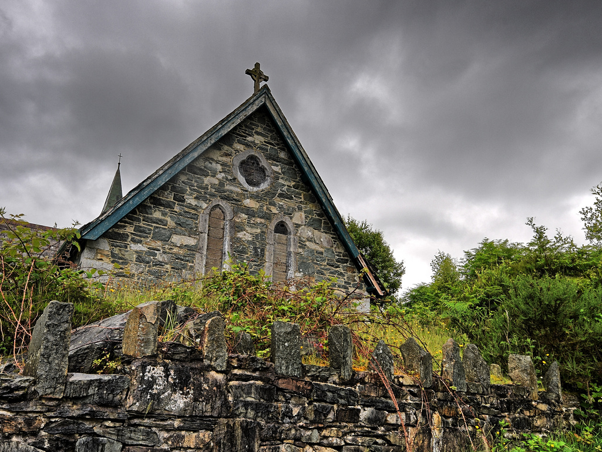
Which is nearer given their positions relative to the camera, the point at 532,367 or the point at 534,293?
the point at 532,367

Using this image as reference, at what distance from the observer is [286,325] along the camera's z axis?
13.4 ft

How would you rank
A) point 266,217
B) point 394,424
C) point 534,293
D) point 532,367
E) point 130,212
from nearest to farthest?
point 394,424
point 532,367
point 534,293
point 130,212
point 266,217

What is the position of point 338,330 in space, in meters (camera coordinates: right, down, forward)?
(0.35, 1.02, 4.44)

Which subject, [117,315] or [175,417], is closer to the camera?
[175,417]

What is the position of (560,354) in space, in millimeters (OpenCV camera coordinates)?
(3780, 1891, 6970)

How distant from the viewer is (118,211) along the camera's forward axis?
886 cm

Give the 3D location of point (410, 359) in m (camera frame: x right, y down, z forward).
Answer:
(1.16, 1.44, 5.00)

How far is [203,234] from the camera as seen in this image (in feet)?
33.3

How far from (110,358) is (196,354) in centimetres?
65

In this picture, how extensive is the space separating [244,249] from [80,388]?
300 inches

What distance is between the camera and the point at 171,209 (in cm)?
987

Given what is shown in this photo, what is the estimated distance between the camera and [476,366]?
217 inches

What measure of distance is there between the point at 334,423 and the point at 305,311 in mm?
1632

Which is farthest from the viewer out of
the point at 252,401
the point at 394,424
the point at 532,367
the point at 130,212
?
the point at 130,212

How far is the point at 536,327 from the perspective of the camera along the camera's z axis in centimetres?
732

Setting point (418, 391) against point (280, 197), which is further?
point (280, 197)

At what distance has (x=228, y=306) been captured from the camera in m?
6.11

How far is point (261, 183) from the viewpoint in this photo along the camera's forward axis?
1137 cm

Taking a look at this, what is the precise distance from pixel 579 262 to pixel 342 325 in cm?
952

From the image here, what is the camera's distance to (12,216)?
4805 millimetres

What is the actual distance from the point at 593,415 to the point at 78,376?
6.68m

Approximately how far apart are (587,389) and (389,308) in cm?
284
